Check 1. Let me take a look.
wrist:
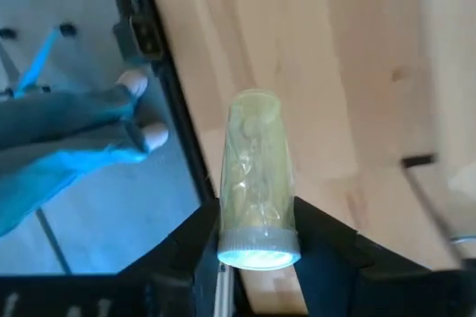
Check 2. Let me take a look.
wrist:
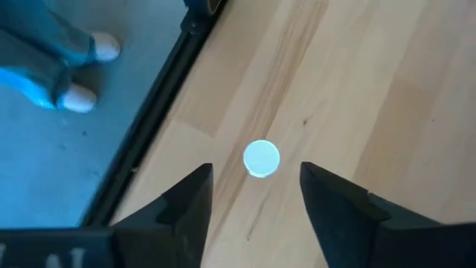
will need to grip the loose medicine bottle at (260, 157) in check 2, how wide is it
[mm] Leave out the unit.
27
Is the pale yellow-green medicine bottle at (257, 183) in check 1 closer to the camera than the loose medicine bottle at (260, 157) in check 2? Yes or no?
Yes.
